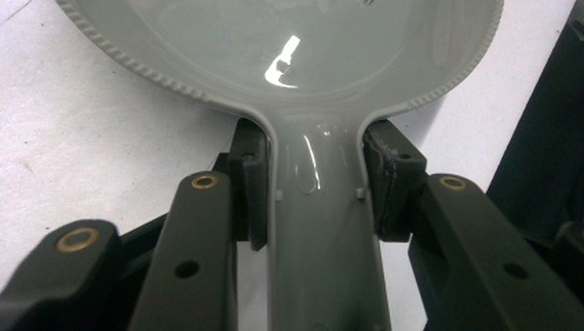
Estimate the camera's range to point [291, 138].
9.7 cm
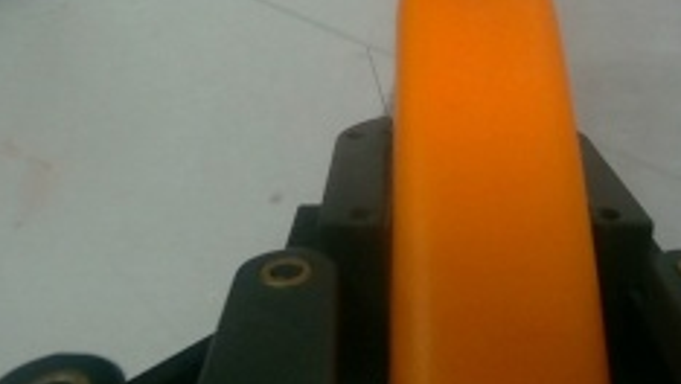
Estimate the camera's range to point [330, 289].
7.1 cm
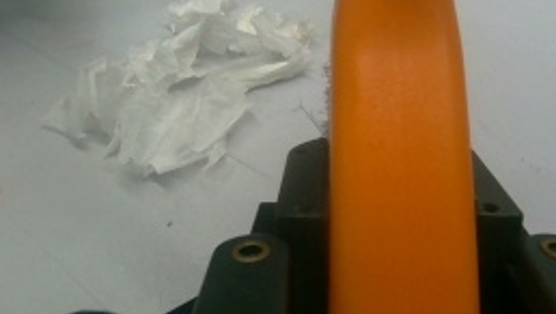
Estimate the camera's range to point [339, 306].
7.0 cm
